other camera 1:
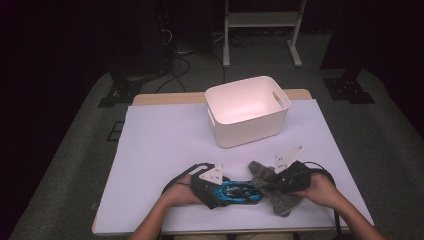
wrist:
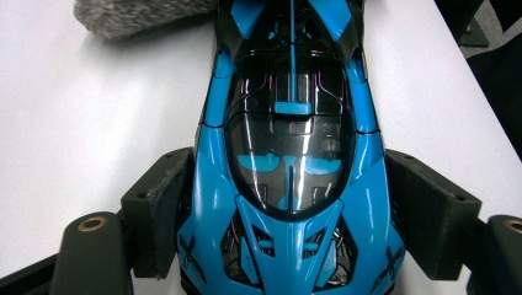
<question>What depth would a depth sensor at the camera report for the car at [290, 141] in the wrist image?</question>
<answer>7.8 centimetres.</answer>
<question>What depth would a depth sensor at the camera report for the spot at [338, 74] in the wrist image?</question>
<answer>8.8 centimetres.</answer>
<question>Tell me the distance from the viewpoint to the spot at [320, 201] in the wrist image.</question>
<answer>7.1 centimetres.</answer>
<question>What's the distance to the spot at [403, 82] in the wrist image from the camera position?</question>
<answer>13.5 centimetres.</answer>
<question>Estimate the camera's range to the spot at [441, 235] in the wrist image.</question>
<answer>6.3 centimetres.</answer>
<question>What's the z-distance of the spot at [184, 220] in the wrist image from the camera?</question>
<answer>7.3 centimetres.</answer>
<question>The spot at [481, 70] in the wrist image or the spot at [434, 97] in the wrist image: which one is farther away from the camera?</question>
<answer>The spot at [481, 70] in the wrist image.</answer>
